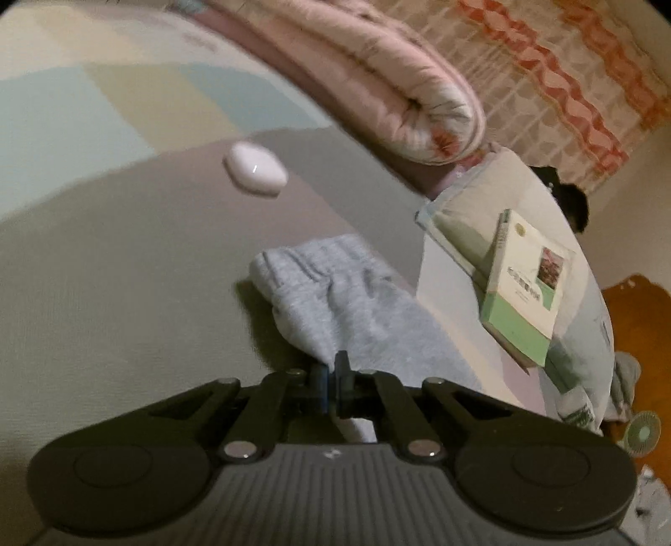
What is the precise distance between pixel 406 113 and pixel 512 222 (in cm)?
29.1

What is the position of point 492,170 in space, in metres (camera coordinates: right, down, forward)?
(0.343, -0.241, 0.574)

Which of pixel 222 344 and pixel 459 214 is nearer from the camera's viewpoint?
pixel 222 344

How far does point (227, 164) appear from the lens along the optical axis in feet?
0.757

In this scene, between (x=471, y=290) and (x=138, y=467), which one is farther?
(x=471, y=290)

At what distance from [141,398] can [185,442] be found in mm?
58

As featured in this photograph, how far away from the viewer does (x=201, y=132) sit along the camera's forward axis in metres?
0.238

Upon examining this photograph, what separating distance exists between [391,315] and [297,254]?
0.208ft

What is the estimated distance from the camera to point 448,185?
2.045 ft

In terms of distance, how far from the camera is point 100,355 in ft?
0.314

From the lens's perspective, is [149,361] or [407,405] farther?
[149,361]

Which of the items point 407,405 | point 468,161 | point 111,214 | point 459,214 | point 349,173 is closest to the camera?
point 407,405

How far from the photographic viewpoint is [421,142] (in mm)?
531

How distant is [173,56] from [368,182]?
13.87 inches

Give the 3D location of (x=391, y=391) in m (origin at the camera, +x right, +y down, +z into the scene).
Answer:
(0.018, 0.033, 0.090)

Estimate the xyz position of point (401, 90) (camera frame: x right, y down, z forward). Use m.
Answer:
(0.137, -0.378, 0.518)

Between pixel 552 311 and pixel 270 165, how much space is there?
0.513 meters

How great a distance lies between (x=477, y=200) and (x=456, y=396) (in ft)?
1.726

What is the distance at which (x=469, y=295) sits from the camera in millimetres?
434

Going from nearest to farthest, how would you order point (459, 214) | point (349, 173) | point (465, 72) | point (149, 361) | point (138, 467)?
1. point (138, 467)
2. point (149, 361)
3. point (349, 173)
4. point (459, 214)
5. point (465, 72)

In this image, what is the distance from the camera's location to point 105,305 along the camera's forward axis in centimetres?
10.9

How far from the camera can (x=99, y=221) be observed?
126 mm

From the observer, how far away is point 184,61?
321 mm
